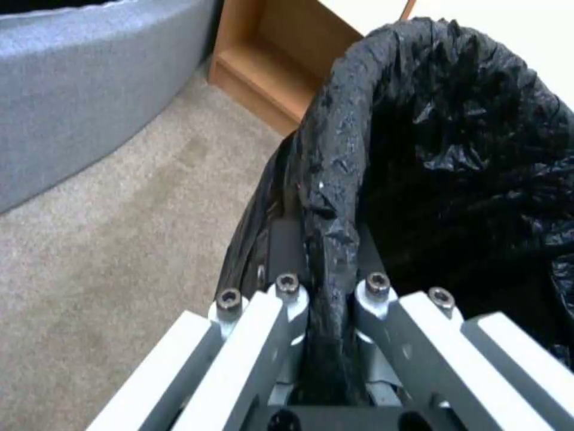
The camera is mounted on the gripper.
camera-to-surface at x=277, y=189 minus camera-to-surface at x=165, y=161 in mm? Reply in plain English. That's about -437 mm.
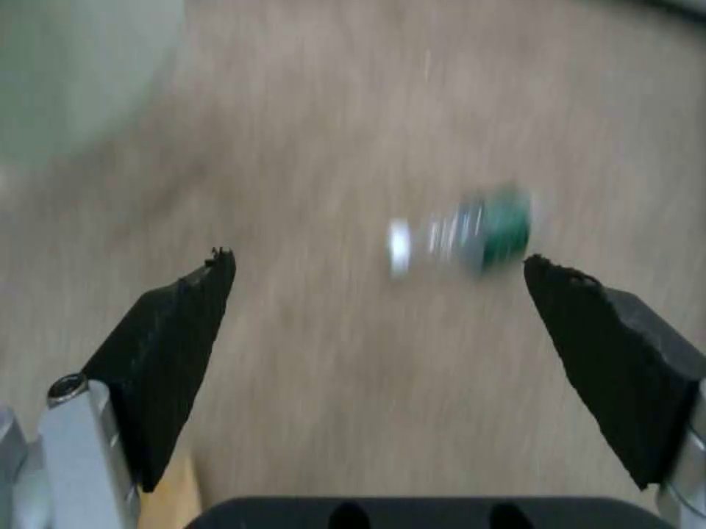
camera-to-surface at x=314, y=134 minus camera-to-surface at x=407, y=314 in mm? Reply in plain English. That's about 121 mm.
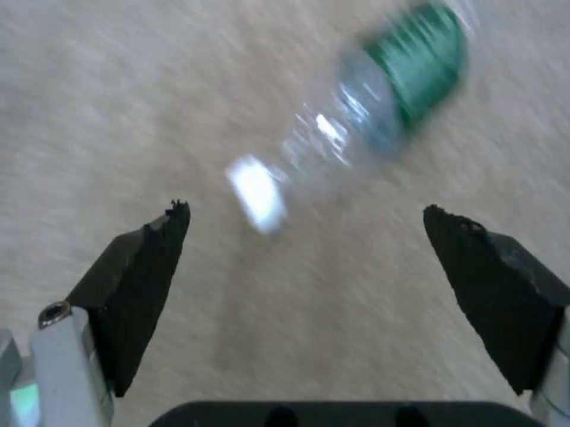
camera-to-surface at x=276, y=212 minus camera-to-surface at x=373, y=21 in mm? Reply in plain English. That's about -74 mm.
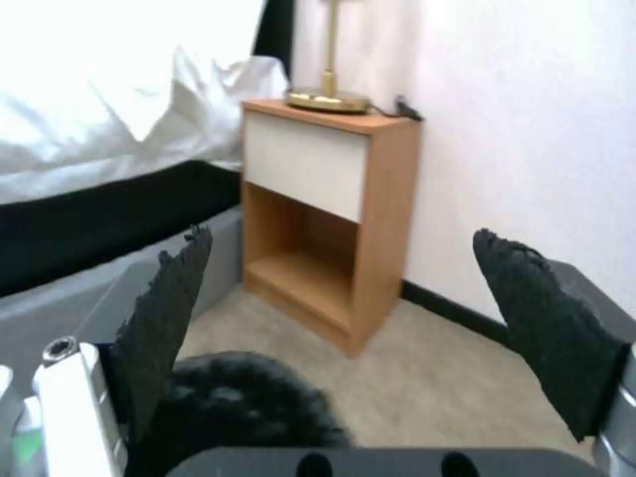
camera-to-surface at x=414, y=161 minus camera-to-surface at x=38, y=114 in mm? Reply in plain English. That's about 370 mm.
